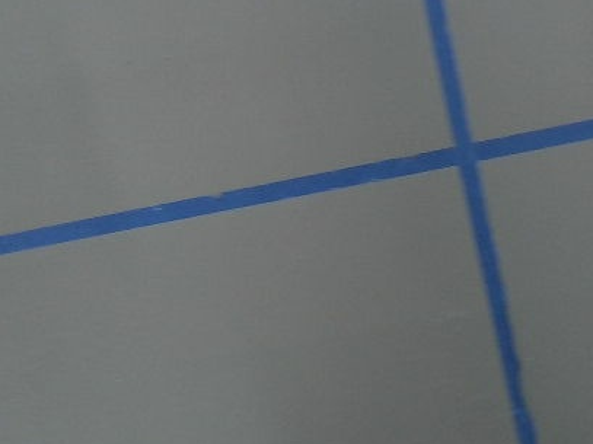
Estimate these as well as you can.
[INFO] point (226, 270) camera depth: 36.7 cm.
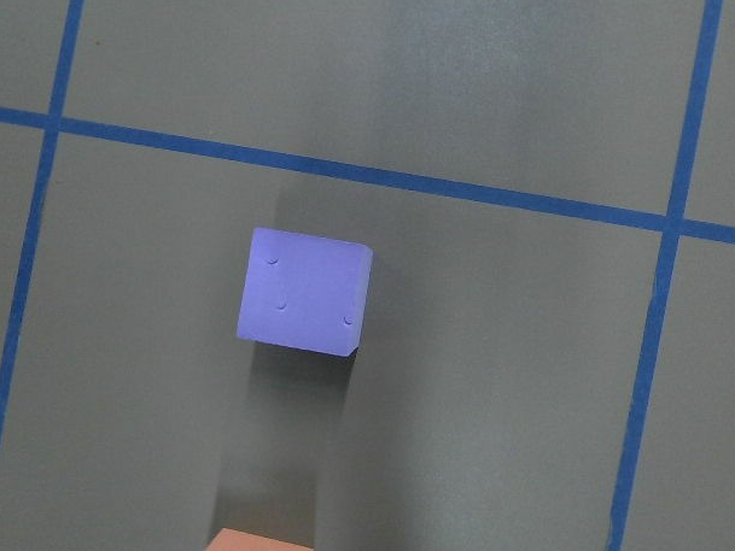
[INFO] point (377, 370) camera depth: 35.0 cm.
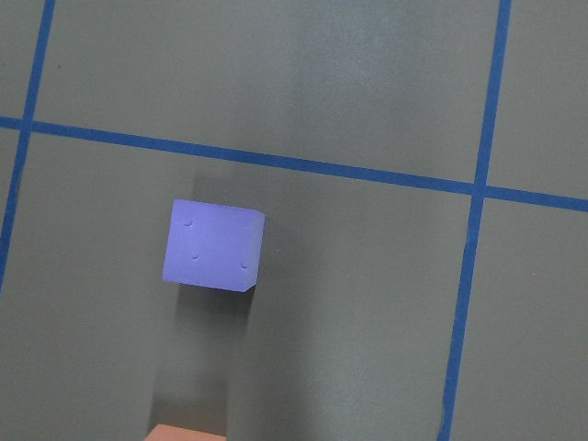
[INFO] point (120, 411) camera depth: 36.5 cm.
